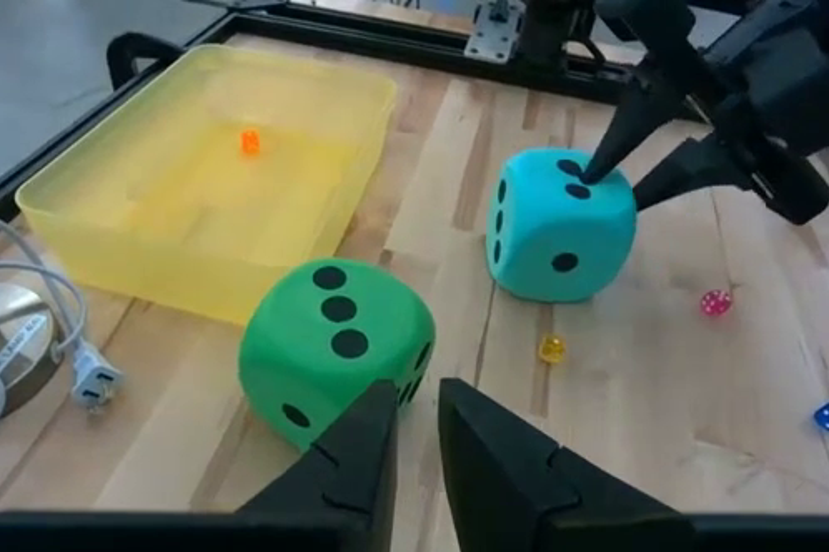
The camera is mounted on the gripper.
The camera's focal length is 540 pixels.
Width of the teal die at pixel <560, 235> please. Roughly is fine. 9 cm
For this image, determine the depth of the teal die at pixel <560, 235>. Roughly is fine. 33 cm
